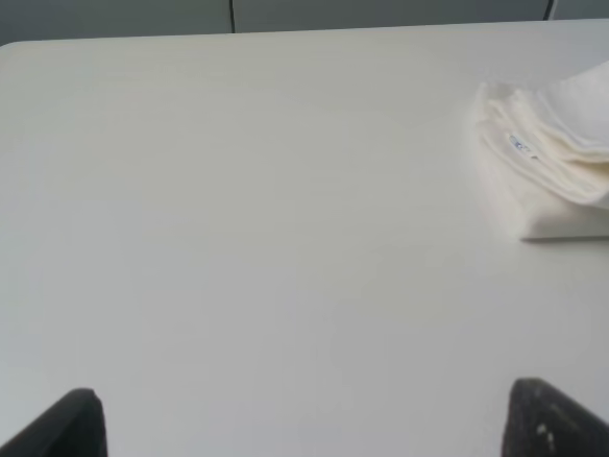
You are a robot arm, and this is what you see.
<question>Quick one: fingertip distance to the towel located at (553, 158) (m)?</question>
<answer>0.423</answer>
